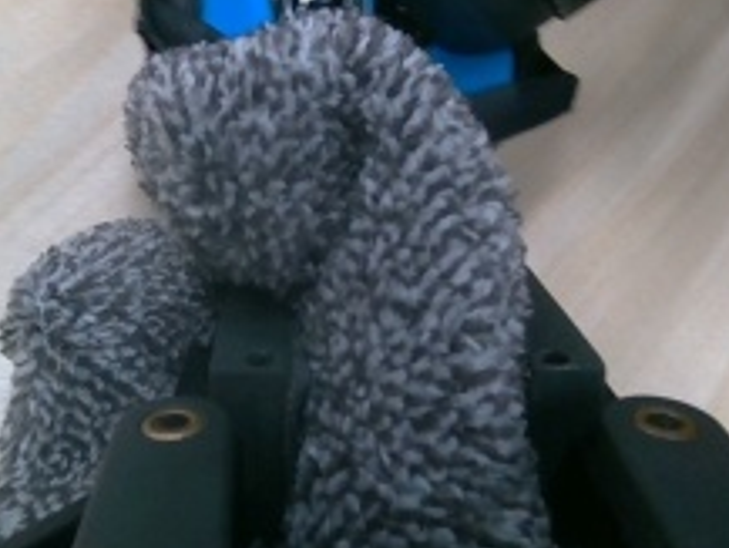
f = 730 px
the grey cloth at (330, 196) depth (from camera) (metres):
0.08
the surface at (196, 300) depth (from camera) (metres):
0.08
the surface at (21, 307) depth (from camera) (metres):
0.08
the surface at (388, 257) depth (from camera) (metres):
0.07
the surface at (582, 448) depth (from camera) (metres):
0.07
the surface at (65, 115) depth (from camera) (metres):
0.13
